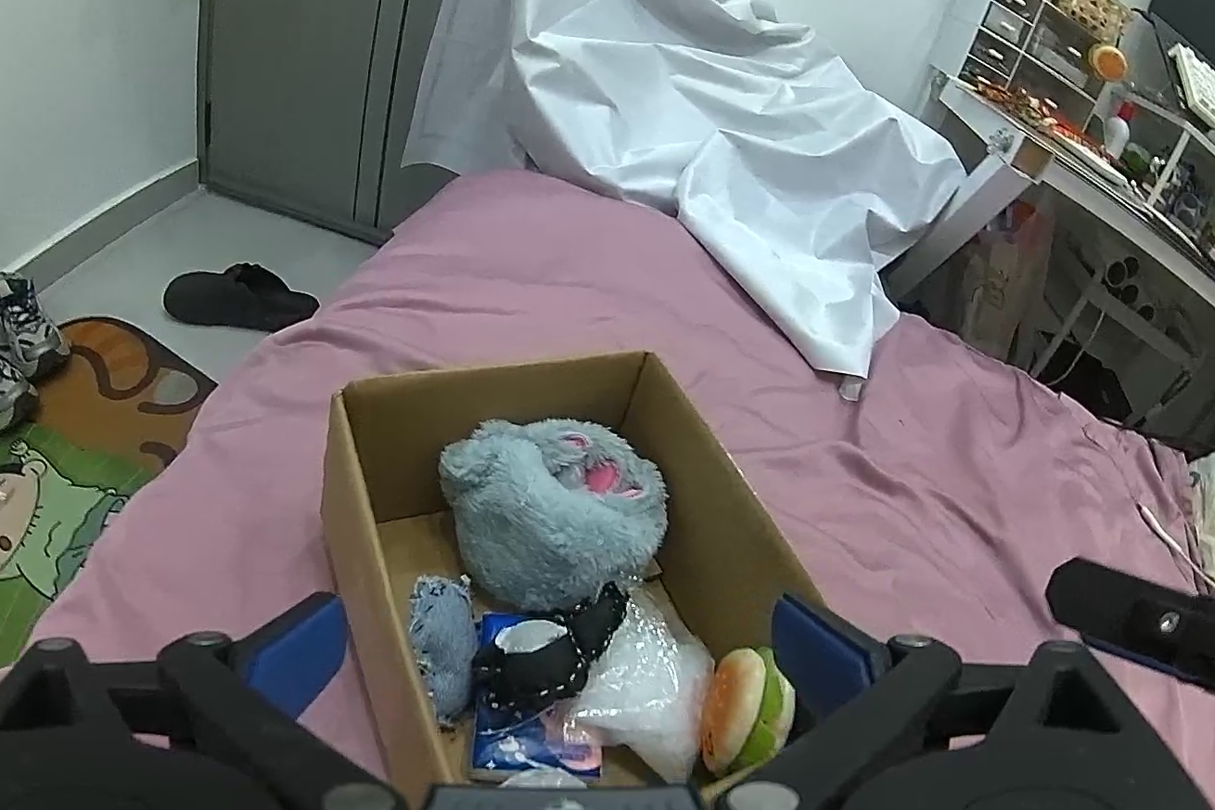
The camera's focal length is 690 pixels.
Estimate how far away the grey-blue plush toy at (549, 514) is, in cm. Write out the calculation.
Real size ≈ 9.5 cm
Opposite edges: (453, 516), (666, 513)
Size in pixels = √((666 − 453)² + (516 − 513)²) = 213 px
Depth = focal length × real size / size in pixels = 690 × 9.5 / 213 = 30.8 cm
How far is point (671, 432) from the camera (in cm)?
32.1
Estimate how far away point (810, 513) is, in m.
0.401
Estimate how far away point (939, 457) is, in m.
0.476
